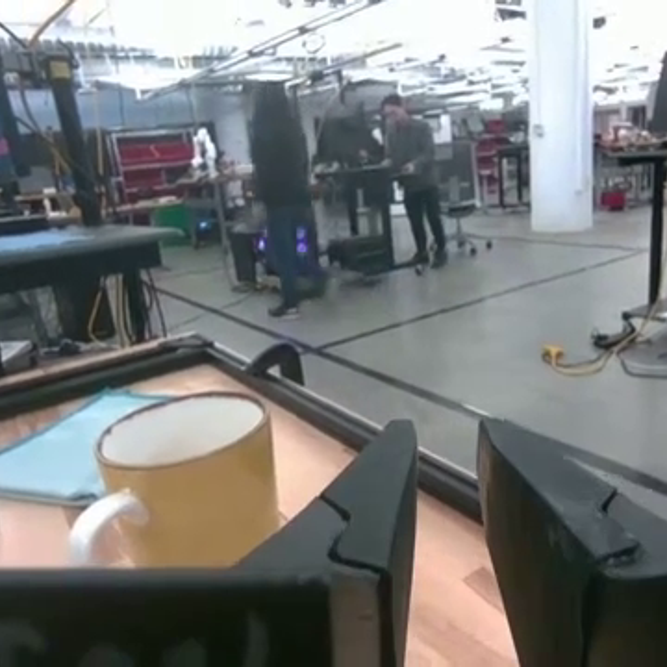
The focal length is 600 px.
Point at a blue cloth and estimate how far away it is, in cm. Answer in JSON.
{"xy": [41, 471], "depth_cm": 53.8}
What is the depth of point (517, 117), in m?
5.842
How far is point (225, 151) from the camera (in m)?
5.417
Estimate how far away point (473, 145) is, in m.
5.582
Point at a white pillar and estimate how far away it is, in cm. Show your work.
Location: (573, 175)
Edges: (531, 116), (592, 115)
Size in the image = sqrt((592 - 531)^2 + (116 - 115)^2) = 61 px
Actual size ≈ 50.3 cm
Distance = focal length * actual size / size in the image = 600 * 50.3 / 61 = 494.8 cm
